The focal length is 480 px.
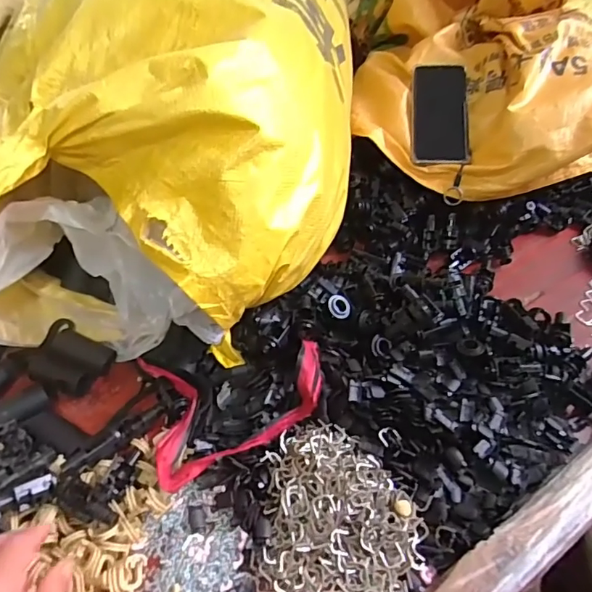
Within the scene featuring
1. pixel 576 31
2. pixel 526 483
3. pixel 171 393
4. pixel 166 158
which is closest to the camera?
pixel 166 158

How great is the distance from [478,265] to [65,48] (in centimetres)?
52.4

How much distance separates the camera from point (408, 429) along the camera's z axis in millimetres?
456

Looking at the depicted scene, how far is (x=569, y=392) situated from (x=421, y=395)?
0.552 feet

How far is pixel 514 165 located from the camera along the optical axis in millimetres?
593

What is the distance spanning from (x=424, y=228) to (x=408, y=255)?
5.1 centimetres

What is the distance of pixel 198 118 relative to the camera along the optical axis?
1.218ft

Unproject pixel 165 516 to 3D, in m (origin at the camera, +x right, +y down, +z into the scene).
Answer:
(-0.116, 0.194, 0.421)

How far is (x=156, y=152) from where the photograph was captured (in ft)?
1.31

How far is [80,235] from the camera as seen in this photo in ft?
1.46

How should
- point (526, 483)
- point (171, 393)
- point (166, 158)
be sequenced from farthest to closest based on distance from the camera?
point (171, 393), point (526, 483), point (166, 158)

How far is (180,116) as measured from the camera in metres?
0.37

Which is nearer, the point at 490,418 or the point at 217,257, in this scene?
the point at 217,257

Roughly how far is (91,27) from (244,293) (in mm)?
271

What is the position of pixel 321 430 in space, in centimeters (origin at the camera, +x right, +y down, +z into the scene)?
(2.4, 12.9, 45.8)

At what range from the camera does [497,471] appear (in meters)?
0.44

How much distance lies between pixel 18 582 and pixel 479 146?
65.3 centimetres

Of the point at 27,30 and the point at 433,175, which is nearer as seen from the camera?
the point at 27,30

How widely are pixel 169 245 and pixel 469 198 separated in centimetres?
41.6

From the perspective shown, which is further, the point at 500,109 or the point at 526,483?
the point at 500,109

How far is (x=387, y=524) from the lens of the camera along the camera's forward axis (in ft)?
1.36

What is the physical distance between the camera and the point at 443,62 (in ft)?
2.28

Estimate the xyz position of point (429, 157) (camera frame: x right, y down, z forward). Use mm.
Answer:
(184, -192, 659)
